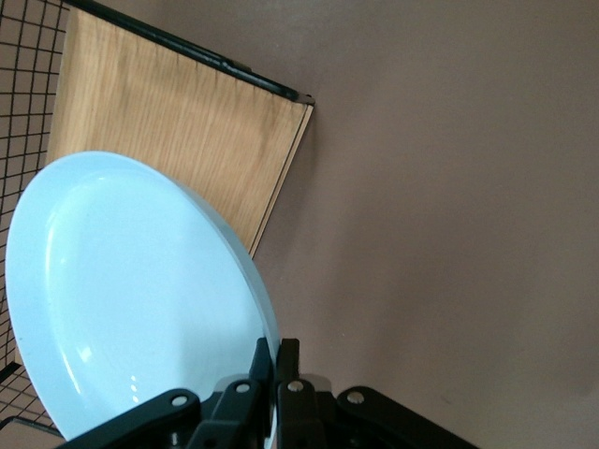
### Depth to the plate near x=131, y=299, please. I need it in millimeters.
189 millimeters

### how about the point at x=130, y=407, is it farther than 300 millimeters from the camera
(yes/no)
no

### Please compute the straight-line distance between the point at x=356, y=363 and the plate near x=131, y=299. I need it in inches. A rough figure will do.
14 inches

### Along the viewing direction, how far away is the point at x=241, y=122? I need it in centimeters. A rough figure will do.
23 centimeters

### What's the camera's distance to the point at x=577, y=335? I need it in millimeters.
437 millimeters

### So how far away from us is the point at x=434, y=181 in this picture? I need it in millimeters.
390 millimeters

